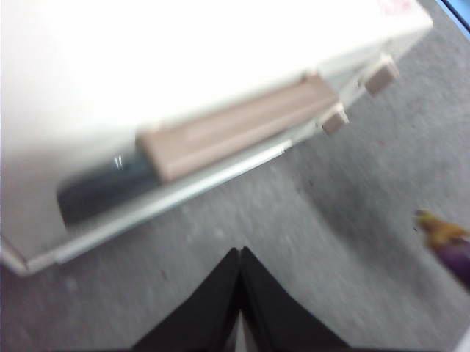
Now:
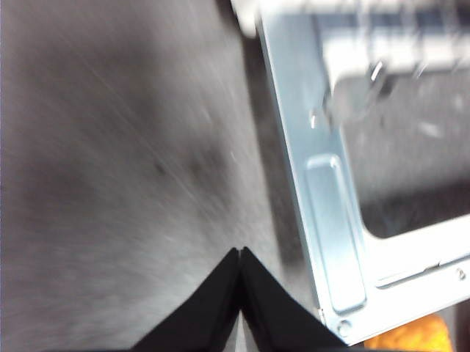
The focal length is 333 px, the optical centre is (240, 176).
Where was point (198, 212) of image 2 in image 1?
out of view
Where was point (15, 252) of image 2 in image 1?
out of view
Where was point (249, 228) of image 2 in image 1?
out of view
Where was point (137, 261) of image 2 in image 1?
out of view
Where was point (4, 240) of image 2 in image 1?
out of view
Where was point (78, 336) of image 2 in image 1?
out of view
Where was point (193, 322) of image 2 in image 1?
on the gripper
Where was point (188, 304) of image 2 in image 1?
on the gripper
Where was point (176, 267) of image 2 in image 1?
out of view
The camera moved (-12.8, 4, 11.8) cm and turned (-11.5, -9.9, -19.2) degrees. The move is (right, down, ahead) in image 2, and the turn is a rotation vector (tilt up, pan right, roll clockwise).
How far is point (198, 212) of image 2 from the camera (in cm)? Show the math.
Same point in image 1: out of view, so can't triangulate
Estimated depth ≈ 18.7 cm
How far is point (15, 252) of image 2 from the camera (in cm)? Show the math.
Same point in image 1: out of view, so can't triangulate
Estimated depth ≈ 15.9 cm
